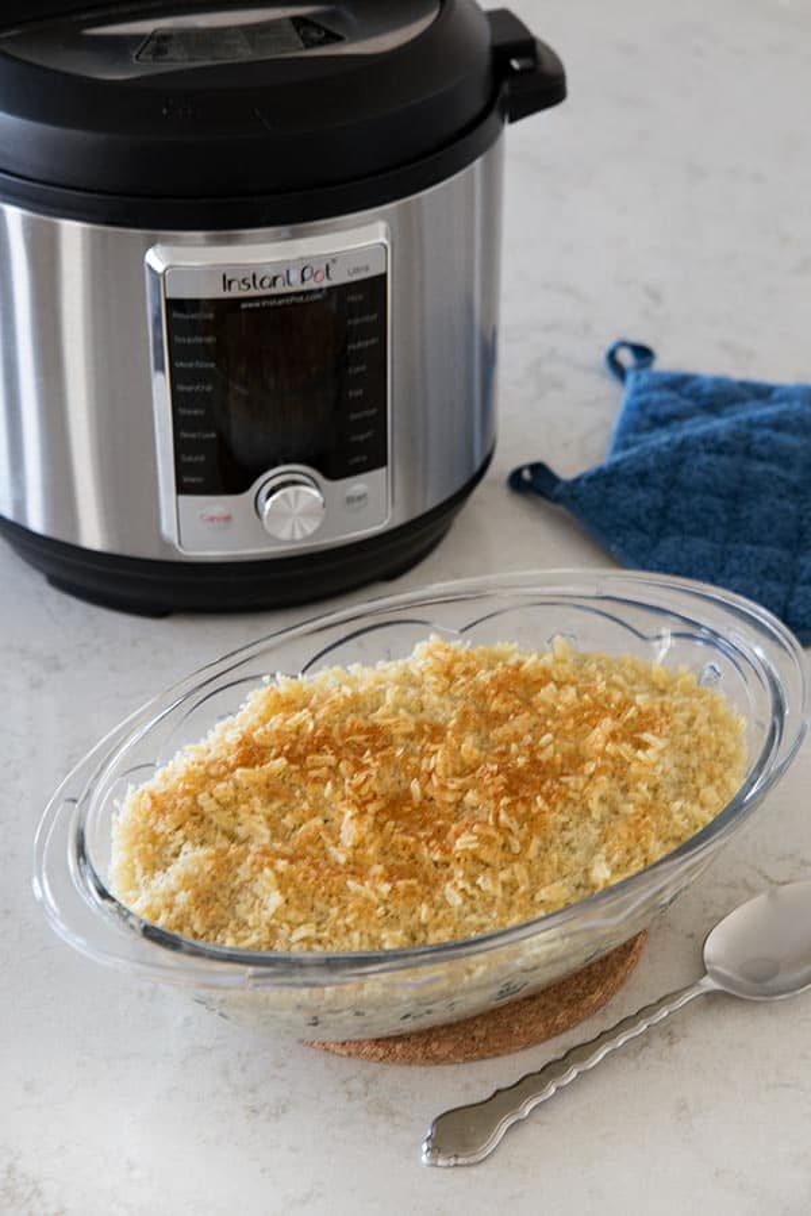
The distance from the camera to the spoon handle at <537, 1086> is 41.3 inches.
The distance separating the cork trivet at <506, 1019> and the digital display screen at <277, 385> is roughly 12.2 inches.
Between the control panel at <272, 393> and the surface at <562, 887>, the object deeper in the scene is the control panel at <272, 393>.
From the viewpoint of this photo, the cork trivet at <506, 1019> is 42.1 inches away.
